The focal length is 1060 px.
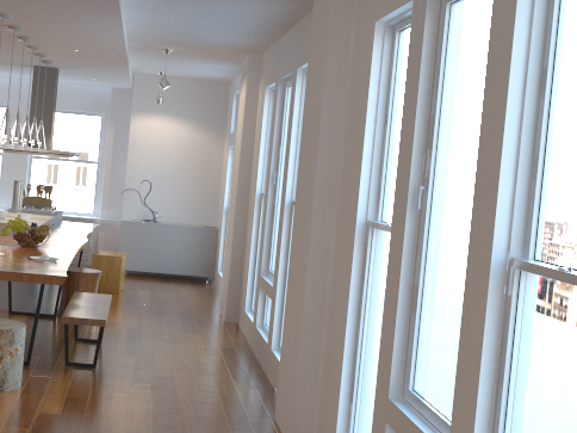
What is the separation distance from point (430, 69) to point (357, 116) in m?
1.23

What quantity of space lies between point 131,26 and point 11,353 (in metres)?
3.65

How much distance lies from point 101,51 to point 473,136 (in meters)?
6.55

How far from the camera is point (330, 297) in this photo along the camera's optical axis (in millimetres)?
5854

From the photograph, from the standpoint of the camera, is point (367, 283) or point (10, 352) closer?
point (367, 283)

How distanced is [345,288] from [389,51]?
1.22 meters

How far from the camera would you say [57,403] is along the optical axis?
6440 millimetres

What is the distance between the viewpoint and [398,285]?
4.41m

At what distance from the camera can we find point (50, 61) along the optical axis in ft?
36.8

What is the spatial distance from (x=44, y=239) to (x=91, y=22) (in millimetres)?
2157

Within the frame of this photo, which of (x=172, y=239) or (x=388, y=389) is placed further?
(x=172, y=239)

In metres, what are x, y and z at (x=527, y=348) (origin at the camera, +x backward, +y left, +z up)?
(-3.18, -0.70, -0.39)

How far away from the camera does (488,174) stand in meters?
3.42

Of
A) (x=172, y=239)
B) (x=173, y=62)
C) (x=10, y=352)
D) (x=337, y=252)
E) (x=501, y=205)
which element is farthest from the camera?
(x=172, y=239)

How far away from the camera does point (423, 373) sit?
4220 millimetres

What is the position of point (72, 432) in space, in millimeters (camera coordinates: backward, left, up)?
(-5816, 1201, -1199)

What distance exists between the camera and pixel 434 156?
4313 millimetres

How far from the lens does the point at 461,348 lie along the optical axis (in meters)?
3.53

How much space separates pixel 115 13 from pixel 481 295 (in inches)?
176

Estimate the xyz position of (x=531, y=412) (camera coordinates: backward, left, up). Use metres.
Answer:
(-3.11, -0.69, -0.56)

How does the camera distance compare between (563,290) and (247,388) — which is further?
(247,388)

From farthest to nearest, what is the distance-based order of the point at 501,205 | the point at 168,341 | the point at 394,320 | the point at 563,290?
the point at 168,341 > the point at 394,320 > the point at 501,205 > the point at 563,290

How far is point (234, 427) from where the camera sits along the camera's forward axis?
6337 mm
